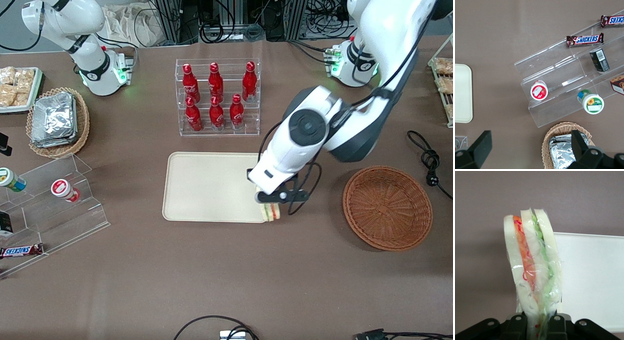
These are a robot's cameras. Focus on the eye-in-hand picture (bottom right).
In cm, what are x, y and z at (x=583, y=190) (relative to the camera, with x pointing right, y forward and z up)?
(9.8, 33.8, 14.5)

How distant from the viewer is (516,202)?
339mm

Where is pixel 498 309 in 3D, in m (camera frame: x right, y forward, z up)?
(-0.098, 0.386, -0.132)

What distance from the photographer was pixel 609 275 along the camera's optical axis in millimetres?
378

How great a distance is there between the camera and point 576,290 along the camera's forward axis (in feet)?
1.248

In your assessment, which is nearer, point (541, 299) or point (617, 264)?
point (541, 299)

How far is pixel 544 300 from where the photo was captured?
0.454 feet

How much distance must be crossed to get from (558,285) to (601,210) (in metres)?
0.275

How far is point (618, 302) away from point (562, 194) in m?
0.311

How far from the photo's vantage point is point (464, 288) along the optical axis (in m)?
0.373

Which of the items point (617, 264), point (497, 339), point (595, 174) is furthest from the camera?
point (617, 264)

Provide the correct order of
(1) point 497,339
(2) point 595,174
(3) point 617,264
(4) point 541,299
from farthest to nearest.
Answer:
(3) point 617,264 > (2) point 595,174 > (4) point 541,299 > (1) point 497,339

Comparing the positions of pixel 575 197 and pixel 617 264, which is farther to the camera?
pixel 617 264

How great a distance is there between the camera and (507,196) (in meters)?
0.336

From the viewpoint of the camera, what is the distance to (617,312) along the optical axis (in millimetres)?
398

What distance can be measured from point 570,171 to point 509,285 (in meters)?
0.291

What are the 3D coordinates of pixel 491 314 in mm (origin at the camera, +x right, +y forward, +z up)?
(-116, 388, -145)

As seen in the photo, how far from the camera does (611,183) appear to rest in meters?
0.337

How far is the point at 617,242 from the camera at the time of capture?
363 mm

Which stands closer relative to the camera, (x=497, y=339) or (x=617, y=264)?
(x=497, y=339)

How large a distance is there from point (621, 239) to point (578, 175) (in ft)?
0.590

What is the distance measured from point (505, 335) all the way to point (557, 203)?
0.304 metres
